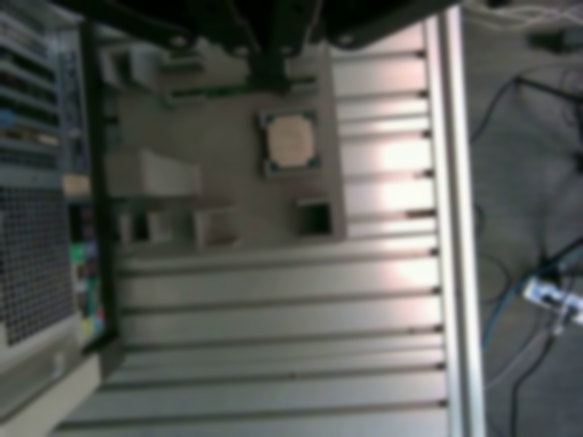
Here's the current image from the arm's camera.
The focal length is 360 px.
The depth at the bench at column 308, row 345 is 14.5 inches.
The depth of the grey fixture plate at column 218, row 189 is 14.1 inches.
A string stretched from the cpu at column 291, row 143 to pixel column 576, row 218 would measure 48.8 inches.
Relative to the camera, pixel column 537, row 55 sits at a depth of 45.2 inches.
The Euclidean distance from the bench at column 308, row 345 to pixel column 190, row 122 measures 10.0 inches.
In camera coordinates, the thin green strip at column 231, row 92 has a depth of 13.8 inches.
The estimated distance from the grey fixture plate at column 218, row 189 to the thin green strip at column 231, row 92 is 3.8 inches.
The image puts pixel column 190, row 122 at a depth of 14.1 inches.
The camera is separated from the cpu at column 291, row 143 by 13.4 inches.
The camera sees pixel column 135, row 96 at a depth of 14.1 inches.
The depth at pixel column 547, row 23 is 45.0 inches.
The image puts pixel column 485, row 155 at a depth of 45.6 inches.
